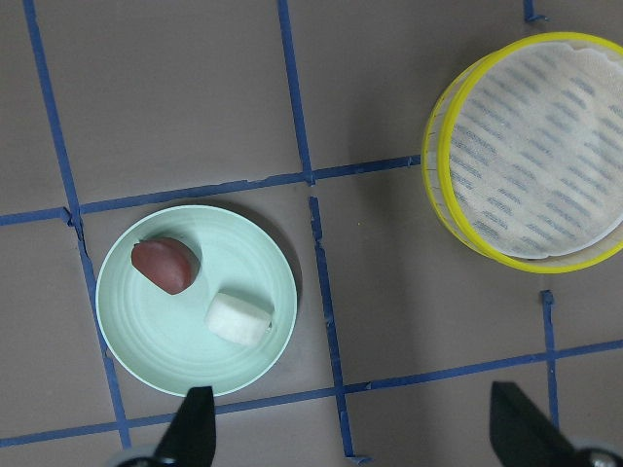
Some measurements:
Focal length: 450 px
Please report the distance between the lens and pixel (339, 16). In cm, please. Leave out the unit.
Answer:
45.3
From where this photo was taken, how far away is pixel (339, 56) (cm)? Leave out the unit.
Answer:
45.9
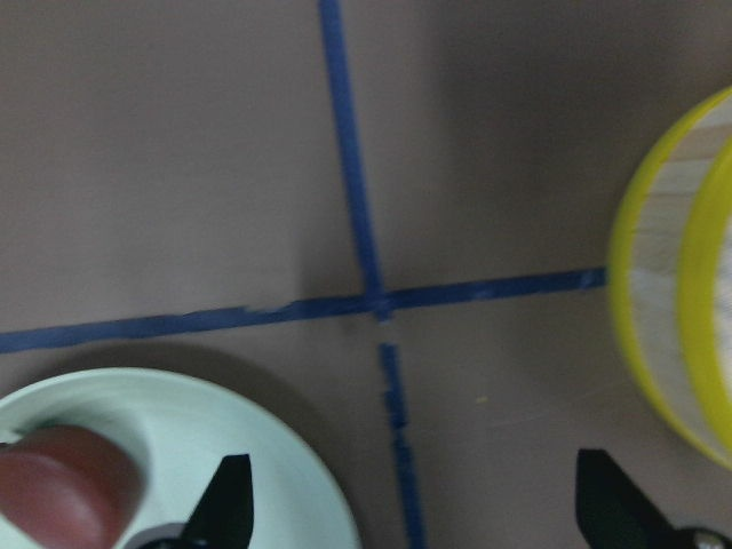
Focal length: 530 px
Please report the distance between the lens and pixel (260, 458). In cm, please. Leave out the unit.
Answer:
26.3
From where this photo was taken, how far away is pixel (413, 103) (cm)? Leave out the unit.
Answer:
25.7
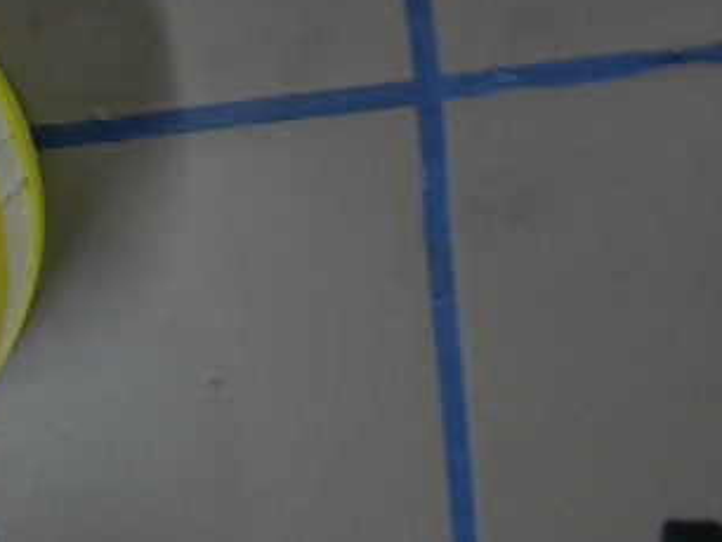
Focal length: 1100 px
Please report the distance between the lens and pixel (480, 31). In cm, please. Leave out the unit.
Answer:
40.6
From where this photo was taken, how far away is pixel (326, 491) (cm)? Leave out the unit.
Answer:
47.0
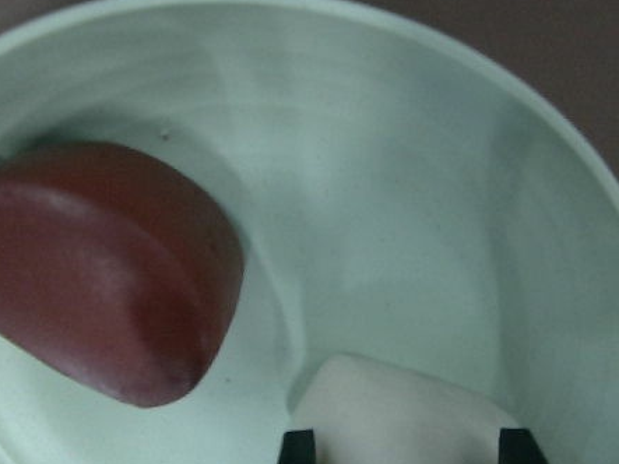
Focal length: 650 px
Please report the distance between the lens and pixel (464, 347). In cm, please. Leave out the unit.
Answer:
17.3
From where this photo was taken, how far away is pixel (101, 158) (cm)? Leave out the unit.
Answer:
14.0
